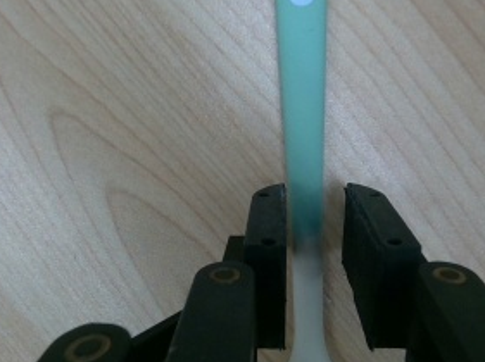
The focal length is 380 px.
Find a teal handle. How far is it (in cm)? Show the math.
Position in the image: (306, 156)
Edge pixels: (282, 112), (323, 112)
Size in pixels = 323 - 282 = 41 px
True size ~ 1.2 cm
Depth = focal length * true size / size in pixels = 380 * 1.2 / 41 = 11.1 cm
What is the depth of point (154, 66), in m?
0.112
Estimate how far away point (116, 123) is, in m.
0.113
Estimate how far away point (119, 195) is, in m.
0.115
